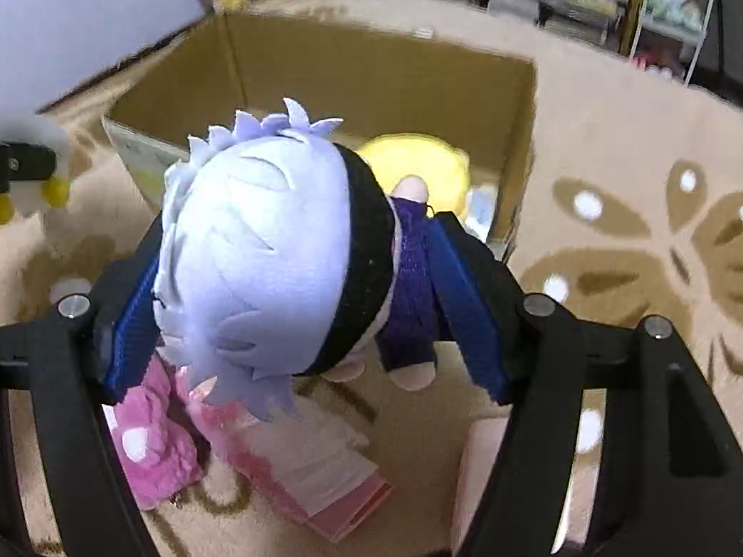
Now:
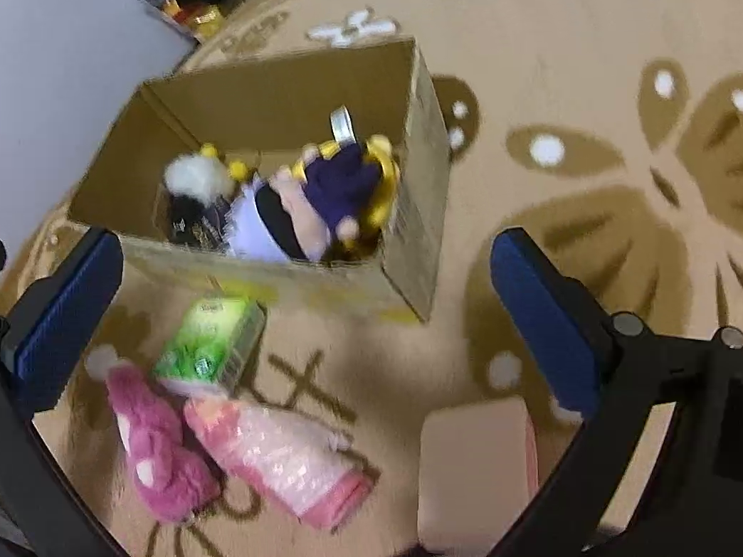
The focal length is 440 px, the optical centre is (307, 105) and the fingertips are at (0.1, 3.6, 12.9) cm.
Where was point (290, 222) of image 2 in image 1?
[382, 198]
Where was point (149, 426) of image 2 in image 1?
[147, 388]
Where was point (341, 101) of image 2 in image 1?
[434, 97]
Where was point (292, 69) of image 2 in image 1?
[398, 50]
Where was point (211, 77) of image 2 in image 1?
[304, 31]
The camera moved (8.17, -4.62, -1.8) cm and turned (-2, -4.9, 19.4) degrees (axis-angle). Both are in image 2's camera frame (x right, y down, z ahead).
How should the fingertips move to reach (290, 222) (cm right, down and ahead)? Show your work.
In image 1: (382, 198)
Lens distortion: small
Corrected for the turn = (382, 198) rotated by (2, 4.9, -19.4) degrees = (445, 147)
Disparity in x = 445 - 290 = 155 px
Pixels from centre = 445 - 307 = 138 px
Depth = (focal length × move right - pixels from centre × move ahead) / disparity = (440 × 8.17 - 138 × (-1.8)) / 155 = (3594.8 - (-248.4)) / 155 = 3843.2 / 155 = 24.8 cm
Right of the camera ≈ -1.0 cm
Down from the camera ≈ 6.8 cm
From the fingertips = (right, down, depth) - fingertips = (-1.0, 6.8, 24.8) - (0.1, 3.6, 12.9) = (-1.1, 3.2, 11.9) cm
Between the fingers? no
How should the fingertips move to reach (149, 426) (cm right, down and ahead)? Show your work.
In image 1: (147, 388)
Lens distortion: too large to triangulate
Depth by eye ≈ 21.0 cm
Right of the camera ≈ -10.0 cm
Down from the camera ≈ 20.4 cm
From the fingertips = (right, down, depth) - fingertips = (-10.0, 20.4, 21.0) - (0.1, 3.6, 12.9) = (-10.1, 16.8, 8.1) cm
Between the fingers? no
